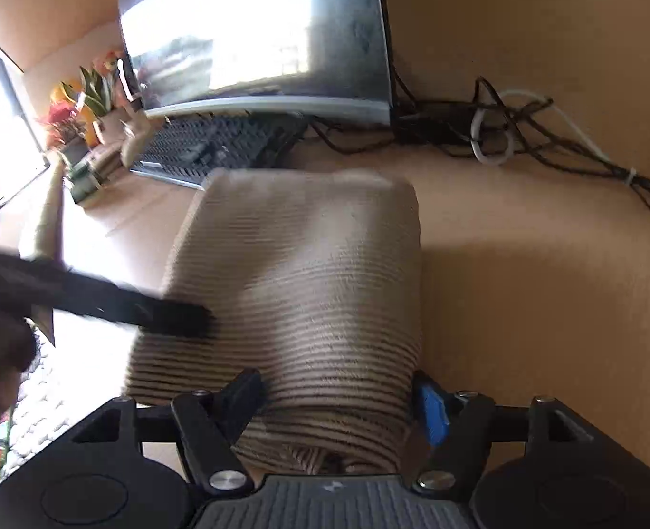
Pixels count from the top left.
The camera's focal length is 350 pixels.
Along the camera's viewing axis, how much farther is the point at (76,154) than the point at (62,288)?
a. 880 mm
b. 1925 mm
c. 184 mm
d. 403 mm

a. 880 mm

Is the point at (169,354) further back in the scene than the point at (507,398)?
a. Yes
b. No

b. No

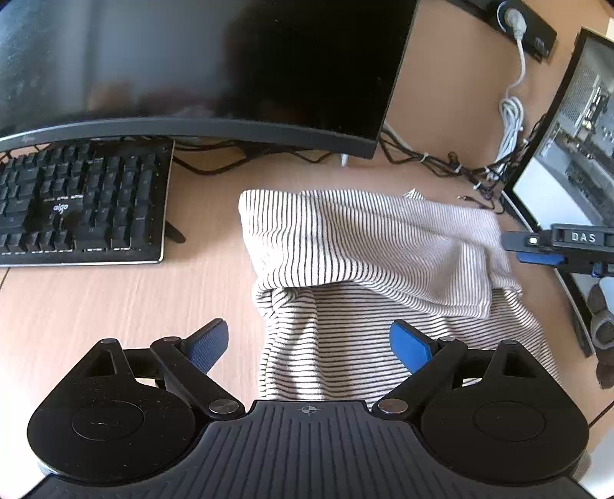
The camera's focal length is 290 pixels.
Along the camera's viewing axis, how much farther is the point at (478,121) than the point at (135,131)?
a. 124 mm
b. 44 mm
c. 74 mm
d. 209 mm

d. 209 mm

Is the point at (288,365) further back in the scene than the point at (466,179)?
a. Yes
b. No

b. No

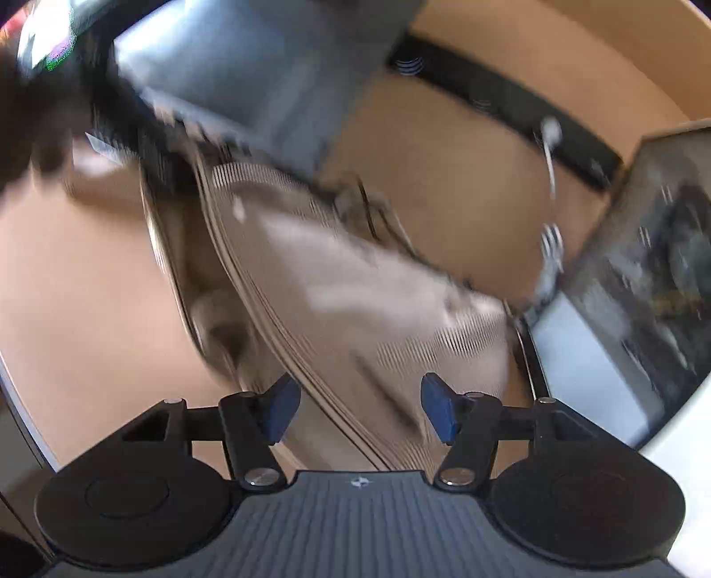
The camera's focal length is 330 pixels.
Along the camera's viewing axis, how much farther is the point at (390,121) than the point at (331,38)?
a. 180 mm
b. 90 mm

a. 180 mm

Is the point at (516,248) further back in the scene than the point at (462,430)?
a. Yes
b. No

a. Yes

